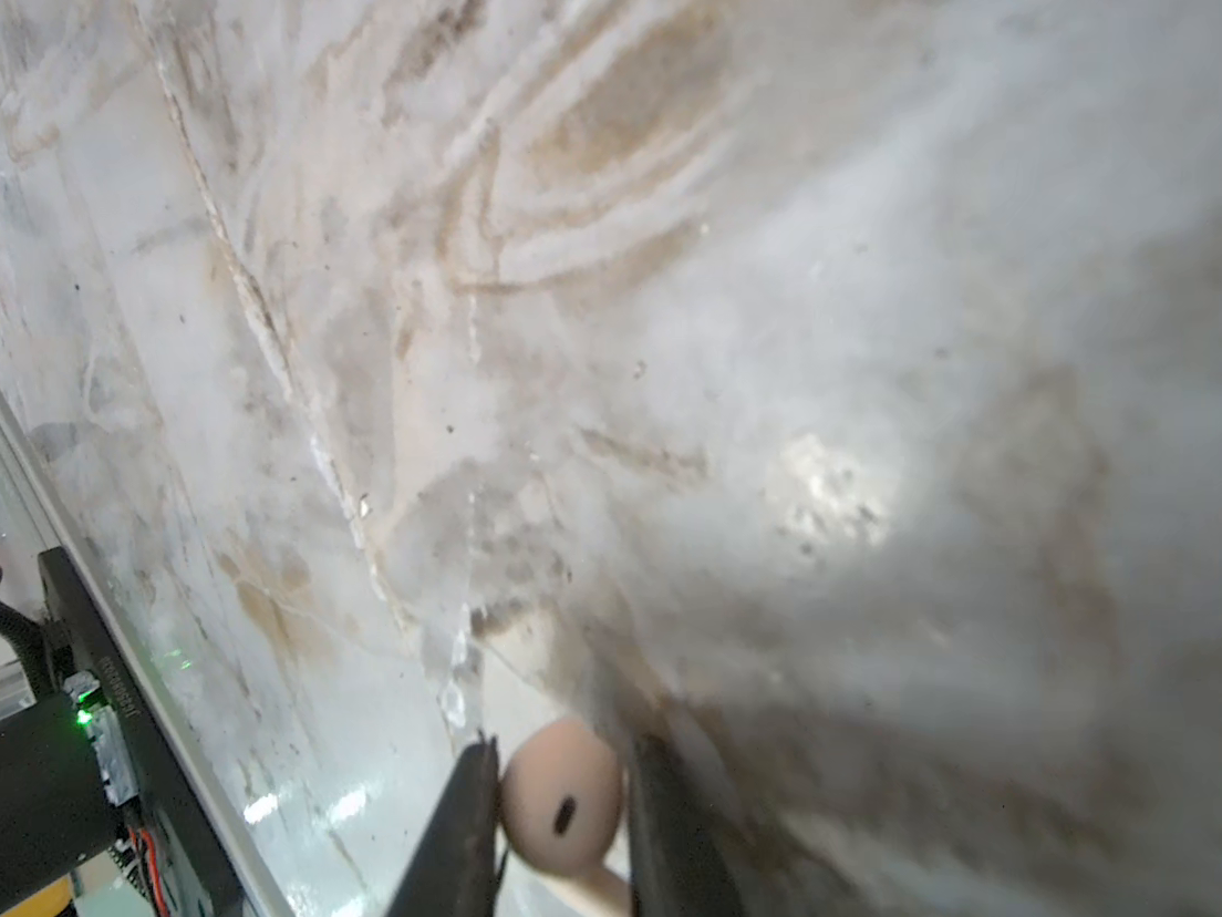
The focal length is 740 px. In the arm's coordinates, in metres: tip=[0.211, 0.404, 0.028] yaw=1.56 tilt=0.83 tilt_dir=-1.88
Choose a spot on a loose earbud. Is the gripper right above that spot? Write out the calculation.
Loose earbud: pixel (560, 804)
Going straight down, the gripper lands at: (557, 781)
Gap right in the image ≈ 0.003 m
Gap up in the image ≈ 0.001 m
Image right, in the arm's axes = (cos(yaw), sin(yaw)) = (cos(1.56), sin(1.56)) = (0.011, 1.000)
Image up, in the arm's axes = (-sin(yaw), cos(yaw)) = (-1.000, 0.011)
Move = gap right × image right + gap up × image up = 0.003 × (0.011, 1.000) + 0.001 × (-1.000, 0.011) = (-0.001, 0.003) m
New position = tip + move = (0.211, 0.404) + (-0.001, 0.003) = (0.210, 0.407) m
Length of the move = √((-0.001)² + 0.003²) = 0.003 m
Lined up (within 0.02 m)? 0.003 < 0.02, so yes
